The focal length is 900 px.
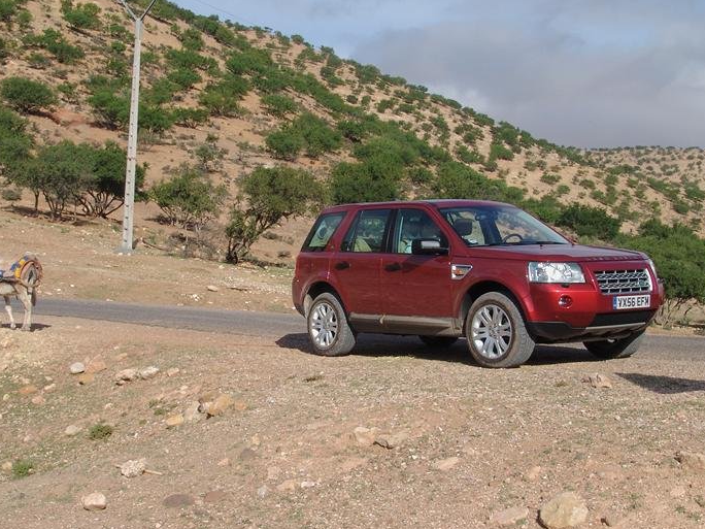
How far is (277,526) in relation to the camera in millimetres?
5919

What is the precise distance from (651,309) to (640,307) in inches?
8.6

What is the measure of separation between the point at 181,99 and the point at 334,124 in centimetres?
1346

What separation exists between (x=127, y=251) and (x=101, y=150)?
12015 millimetres

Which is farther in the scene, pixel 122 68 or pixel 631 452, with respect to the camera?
pixel 122 68

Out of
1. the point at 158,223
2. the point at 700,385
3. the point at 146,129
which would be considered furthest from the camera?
the point at 146,129

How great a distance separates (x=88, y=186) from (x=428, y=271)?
2710cm

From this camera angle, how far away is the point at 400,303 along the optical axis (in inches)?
388

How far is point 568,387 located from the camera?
7639 millimetres

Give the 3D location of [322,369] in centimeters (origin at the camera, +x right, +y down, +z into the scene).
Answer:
(-32, 110, 932)

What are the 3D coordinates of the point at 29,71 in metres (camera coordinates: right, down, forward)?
(-20.12, -12.00, 55.62)

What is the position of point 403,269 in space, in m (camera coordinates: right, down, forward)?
(0.56, 0.06, 9.81)

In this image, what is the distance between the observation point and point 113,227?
1351 inches

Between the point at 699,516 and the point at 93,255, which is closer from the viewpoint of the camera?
the point at 699,516

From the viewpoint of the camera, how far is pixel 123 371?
32.6 feet

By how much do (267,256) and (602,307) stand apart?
26.7m

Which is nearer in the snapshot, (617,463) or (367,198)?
(617,463)

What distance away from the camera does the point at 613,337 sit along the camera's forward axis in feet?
30.3

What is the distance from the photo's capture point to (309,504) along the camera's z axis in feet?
20.2

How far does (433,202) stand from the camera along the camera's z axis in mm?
10074

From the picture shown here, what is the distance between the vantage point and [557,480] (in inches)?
223

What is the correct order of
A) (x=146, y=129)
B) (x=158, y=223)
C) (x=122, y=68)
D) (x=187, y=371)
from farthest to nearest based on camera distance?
(x=122, y=68) → (x=146, y=129) → (x=158, y=223) → (x=187, y=371)

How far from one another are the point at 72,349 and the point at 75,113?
4351 cm
